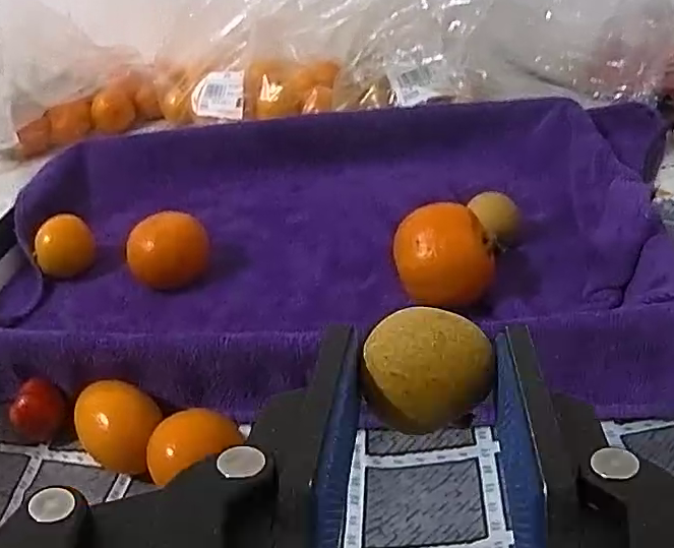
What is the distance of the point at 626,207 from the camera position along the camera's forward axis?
0.750 ft

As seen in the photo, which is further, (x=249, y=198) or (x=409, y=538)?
(x=249, y=198)

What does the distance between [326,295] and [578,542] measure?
0.694 feet

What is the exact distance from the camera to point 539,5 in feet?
1.125

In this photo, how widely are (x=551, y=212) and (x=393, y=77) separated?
0.171m

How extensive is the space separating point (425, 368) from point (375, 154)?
10.86 inches

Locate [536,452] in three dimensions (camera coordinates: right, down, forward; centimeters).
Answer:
(2.7, 2.6, 8.2)

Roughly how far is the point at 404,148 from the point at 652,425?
0.754 ft

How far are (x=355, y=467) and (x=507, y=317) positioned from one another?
8.5cm

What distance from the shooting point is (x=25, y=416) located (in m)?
0.219

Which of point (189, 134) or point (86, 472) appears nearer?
point (86, 472)

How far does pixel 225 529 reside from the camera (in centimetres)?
7.1

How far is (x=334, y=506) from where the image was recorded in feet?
0.289

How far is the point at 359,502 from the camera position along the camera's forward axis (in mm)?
189

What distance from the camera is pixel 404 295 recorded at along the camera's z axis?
0.266 metres

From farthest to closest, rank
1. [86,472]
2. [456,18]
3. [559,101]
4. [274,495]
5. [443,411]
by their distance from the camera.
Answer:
1. [456,18]
2. [559,101]
3. [86,472]
4. [443,411]
5. [274,495]

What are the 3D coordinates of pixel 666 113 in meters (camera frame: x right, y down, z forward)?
(0.206, -0.098, 0.343)

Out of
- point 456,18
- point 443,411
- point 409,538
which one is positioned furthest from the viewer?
point 456,18

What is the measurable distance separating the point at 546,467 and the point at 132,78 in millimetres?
544

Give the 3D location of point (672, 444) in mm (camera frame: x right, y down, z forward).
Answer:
(106, 59, 177)

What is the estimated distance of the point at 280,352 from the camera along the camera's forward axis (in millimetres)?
205

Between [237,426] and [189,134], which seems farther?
[189,134]

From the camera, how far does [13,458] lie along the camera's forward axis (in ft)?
0.721
